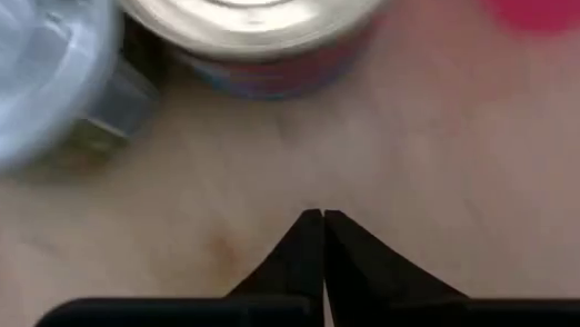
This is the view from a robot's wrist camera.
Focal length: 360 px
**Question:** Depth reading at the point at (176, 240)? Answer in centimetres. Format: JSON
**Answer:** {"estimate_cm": 11.8}

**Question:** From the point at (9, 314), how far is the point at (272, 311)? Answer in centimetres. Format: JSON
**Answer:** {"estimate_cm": 12.9}

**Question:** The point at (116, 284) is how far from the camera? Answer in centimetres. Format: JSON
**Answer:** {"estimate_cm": 11.7}

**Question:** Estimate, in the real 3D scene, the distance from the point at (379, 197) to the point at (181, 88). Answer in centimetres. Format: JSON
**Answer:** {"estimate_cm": 7.9}

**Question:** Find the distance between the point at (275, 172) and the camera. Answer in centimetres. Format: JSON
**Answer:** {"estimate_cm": 12.0}

